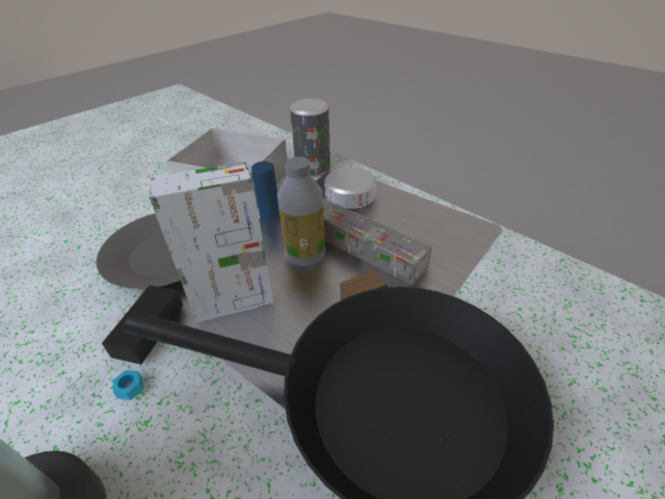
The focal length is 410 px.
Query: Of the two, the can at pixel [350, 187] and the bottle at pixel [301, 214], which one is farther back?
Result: The can.
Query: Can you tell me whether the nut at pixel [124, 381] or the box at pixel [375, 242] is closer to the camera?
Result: The nut.
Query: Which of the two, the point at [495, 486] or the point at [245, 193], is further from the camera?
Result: The point at [245, 193].
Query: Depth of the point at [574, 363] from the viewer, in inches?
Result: 17.2 inches.
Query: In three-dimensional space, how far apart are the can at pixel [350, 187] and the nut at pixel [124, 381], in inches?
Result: 16.1 inches.
